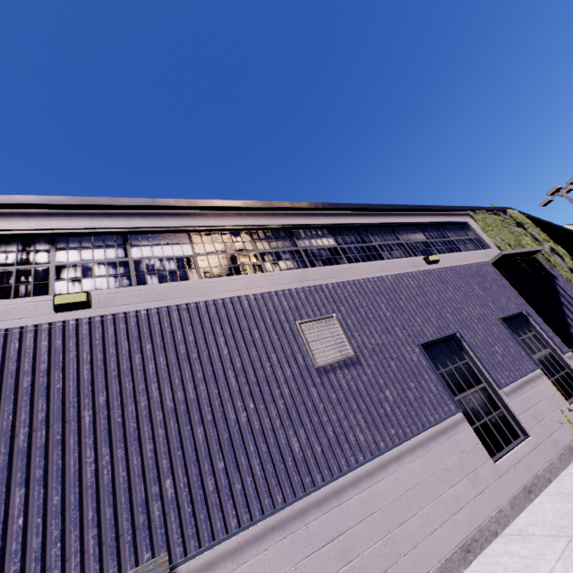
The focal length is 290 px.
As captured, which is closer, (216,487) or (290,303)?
(216,487)

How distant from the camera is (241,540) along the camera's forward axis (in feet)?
11.8

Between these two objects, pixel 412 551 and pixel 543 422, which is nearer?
pixel 412 551

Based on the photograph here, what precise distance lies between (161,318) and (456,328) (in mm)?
6992

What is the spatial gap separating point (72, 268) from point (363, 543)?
638 cm

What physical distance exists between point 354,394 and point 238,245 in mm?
4090

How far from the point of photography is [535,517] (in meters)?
4.73

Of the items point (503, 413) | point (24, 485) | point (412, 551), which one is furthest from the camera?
point (503, 413)

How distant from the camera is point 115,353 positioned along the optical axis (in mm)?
4398

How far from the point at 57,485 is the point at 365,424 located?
174 inches

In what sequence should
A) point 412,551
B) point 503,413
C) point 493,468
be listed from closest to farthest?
point 412,551 → point 493,468 → point 503,413

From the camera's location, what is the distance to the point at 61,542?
10.2 ft

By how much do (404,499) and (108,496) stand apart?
4225 millimetres

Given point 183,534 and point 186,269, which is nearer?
point 183,534

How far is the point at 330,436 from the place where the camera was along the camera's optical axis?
4727 mm

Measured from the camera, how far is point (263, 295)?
5984mm

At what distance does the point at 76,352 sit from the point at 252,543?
3554 millimetres

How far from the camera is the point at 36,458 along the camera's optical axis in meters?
3.43

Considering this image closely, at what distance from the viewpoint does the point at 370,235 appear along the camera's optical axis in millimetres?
8852

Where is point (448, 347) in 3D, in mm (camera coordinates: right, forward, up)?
(3993, 7078, -1515)

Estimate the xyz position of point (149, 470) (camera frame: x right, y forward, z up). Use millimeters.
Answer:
(-1780, 3711, -2383)

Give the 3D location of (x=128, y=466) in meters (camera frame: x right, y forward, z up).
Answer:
(-2.02, 3.66, -2.31)

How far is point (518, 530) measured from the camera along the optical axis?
180 inches
